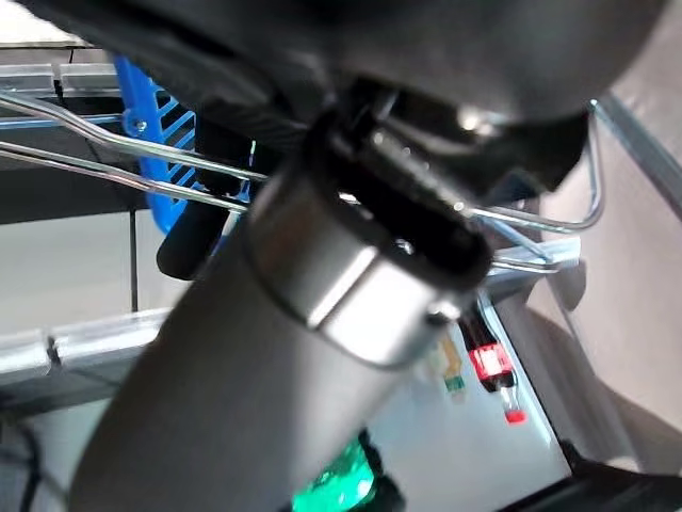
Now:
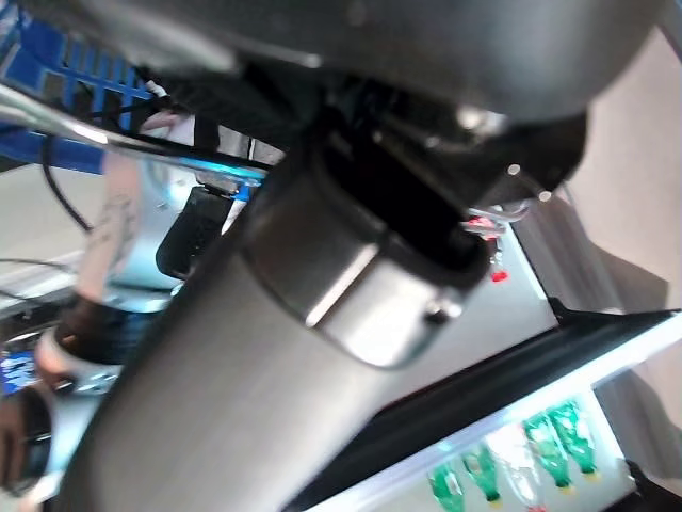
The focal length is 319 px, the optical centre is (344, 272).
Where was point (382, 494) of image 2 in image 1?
out of view
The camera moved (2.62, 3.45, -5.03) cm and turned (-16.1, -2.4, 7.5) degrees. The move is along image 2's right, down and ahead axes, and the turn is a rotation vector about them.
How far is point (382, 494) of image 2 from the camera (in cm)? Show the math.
Same point in image 1: out of view, so can't triangulate
Estimated depth ≈ 42.6 cm
